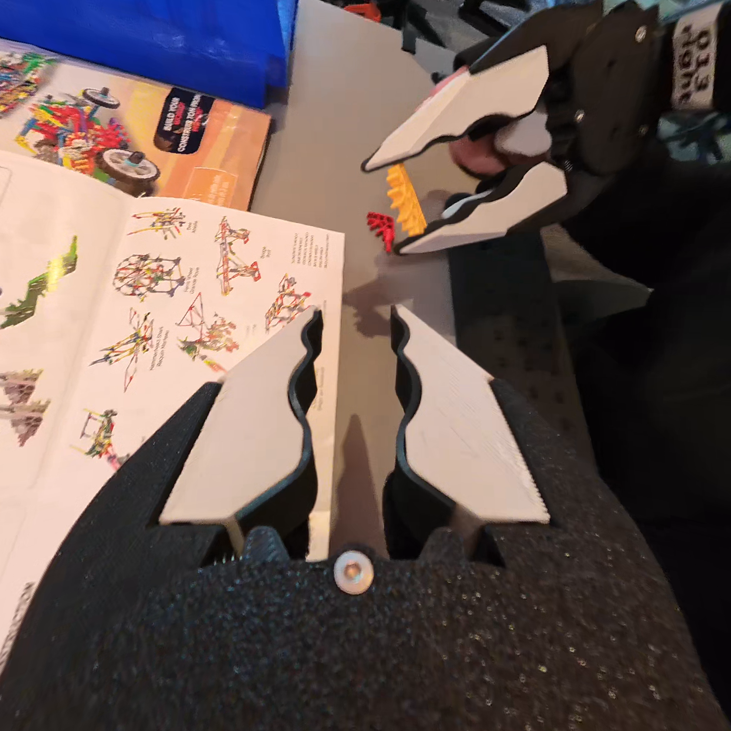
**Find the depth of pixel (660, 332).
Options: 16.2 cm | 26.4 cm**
26.4 cm

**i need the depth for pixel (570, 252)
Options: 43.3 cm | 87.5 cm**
43.3 cm

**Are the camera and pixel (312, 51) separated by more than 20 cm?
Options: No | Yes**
Yes

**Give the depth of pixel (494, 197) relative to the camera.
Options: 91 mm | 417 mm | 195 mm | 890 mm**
195 mm

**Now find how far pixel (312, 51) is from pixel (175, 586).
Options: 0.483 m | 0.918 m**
0.483 m

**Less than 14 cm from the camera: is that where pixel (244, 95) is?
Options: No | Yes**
No

